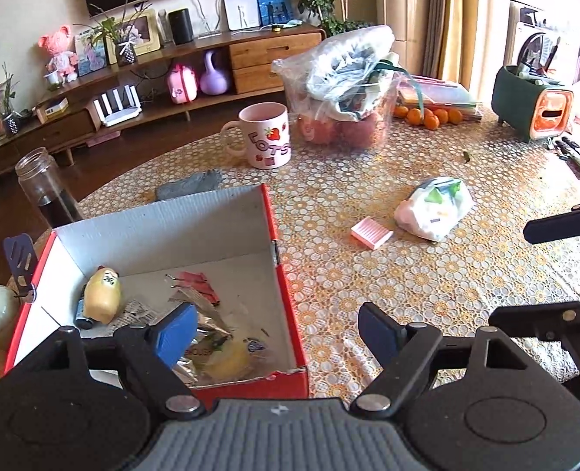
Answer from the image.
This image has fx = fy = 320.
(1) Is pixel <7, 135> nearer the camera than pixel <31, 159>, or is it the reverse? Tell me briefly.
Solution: The nearer one is pixel <31, 159>.
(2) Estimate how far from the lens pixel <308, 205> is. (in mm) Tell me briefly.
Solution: 478 millimetres from the camera.
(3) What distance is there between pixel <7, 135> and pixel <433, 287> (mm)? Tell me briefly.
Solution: Around 2286 millimetres.
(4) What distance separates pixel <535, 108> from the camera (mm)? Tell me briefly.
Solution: Around 495 millimetres.
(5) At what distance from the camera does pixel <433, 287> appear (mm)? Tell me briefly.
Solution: Depth: 357 millimetres.
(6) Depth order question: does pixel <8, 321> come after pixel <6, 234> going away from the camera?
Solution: no
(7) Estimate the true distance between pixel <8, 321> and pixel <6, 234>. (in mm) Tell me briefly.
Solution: That's roughly 1550 millimetres.
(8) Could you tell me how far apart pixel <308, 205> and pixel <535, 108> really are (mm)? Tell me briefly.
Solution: Roughly 535 millimetres in a straight line.
